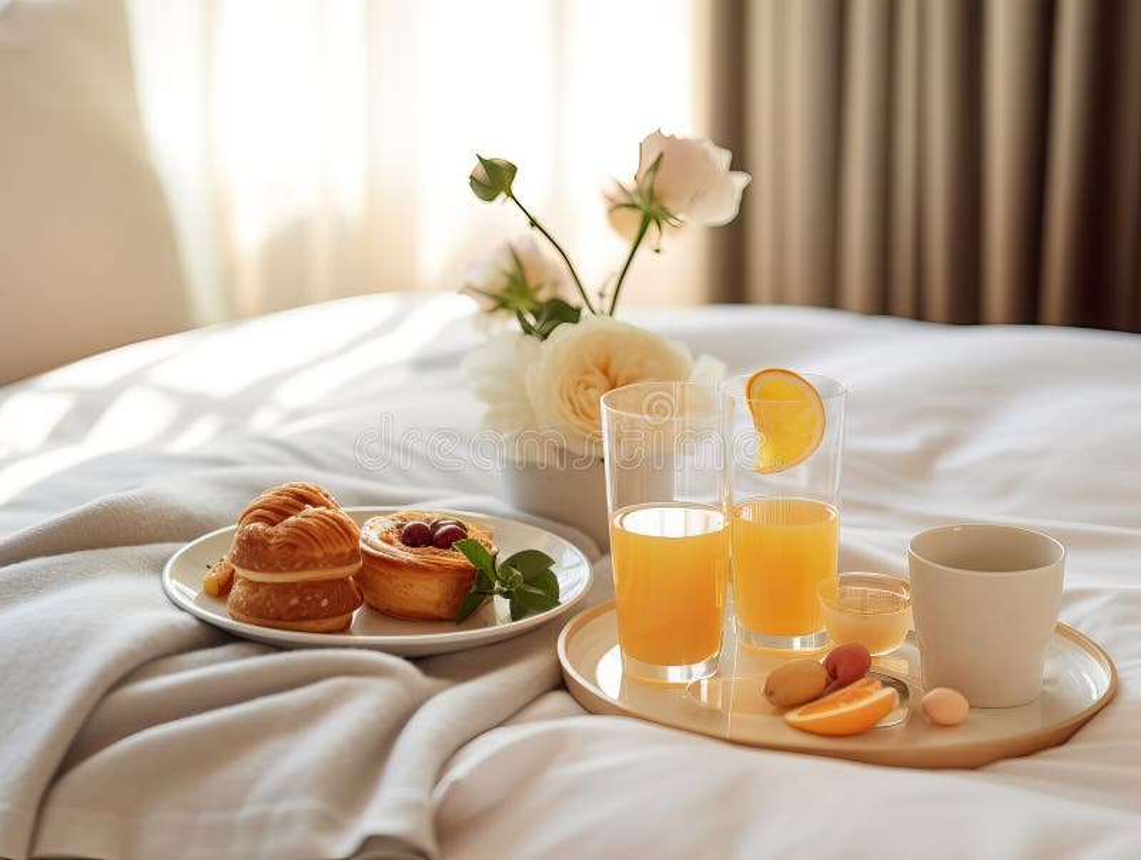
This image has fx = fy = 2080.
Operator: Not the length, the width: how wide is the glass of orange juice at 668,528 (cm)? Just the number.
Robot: 6.9
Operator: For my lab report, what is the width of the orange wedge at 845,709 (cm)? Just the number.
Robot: 2.5
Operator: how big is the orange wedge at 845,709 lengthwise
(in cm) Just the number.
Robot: 5.9
